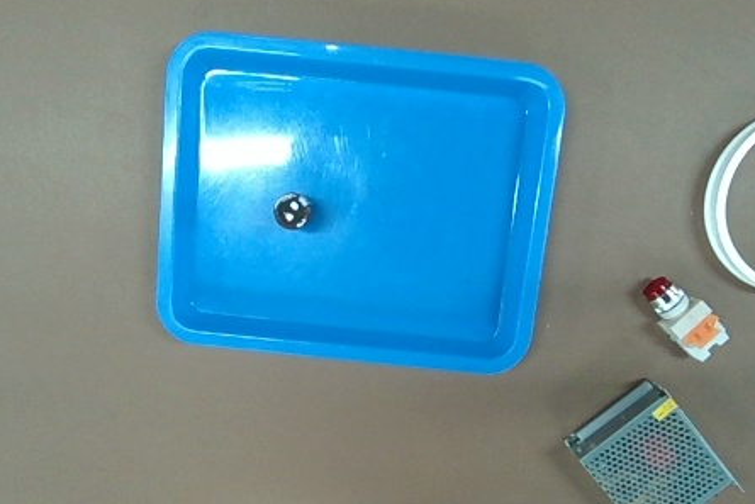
(1) Please work out how wide the tray located at (x=513, y=301) is. Give it in cm.
Solution: 33.3 centimeters.
(2) What's the distance from my viewpoint to the capacitor located at (x=294, y=209), in cm?
Solution: 54.6 centimeters.
(3) What distance is there between the capacitor located at (x=294, y=209) and the tray located at (x=513, y=301), in cm?
Solution: 20.9 centimeters.
